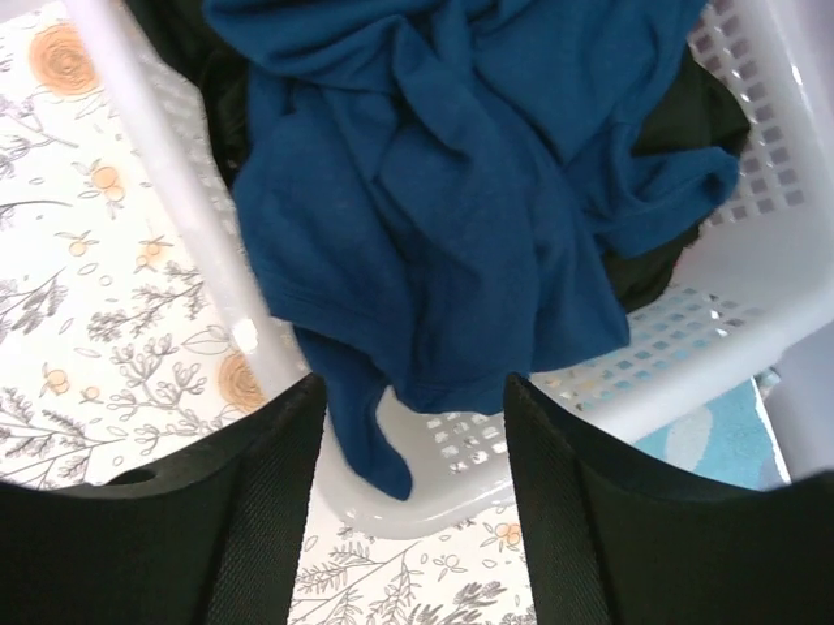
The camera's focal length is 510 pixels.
Is the claim 'the floral cloth at 123,367 is not on the left side of the photo' correct? Answer: No.
In a selfie-style mirrored version of this photo, is the floral cloth at 123,367 on the left side? Answer: No.
